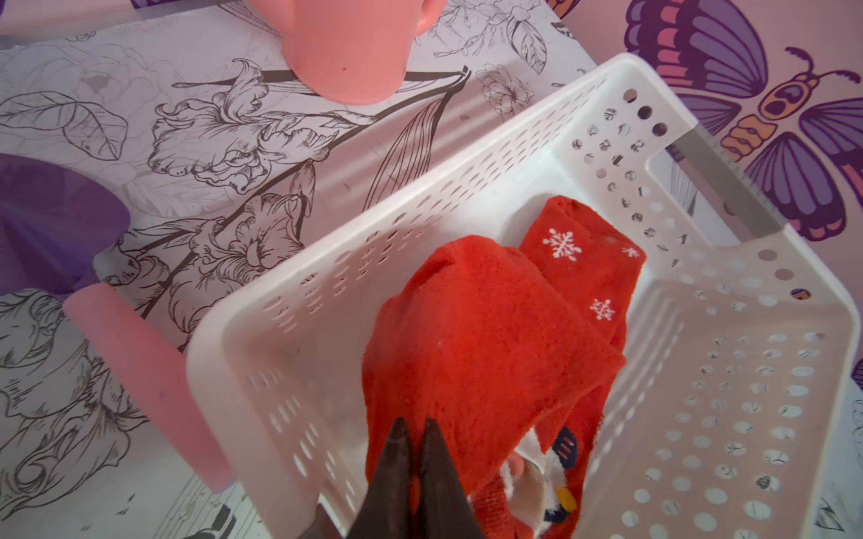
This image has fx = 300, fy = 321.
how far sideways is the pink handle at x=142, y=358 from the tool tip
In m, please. Roughly 0.116 m to the left.
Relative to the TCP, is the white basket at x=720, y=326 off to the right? Yes.
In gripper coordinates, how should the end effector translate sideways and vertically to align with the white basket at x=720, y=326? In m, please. The gripper should go 0.236 m to the right and 0.059 m down.
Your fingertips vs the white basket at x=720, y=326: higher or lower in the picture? The fingertips are lower in the picture.
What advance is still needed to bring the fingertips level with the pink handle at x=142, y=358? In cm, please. The pink handle at x=142, y=358: 3.5 cm.
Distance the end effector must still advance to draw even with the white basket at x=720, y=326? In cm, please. The white basket at x=720, y=326: 12.6 cm.
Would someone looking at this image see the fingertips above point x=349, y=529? Yes.
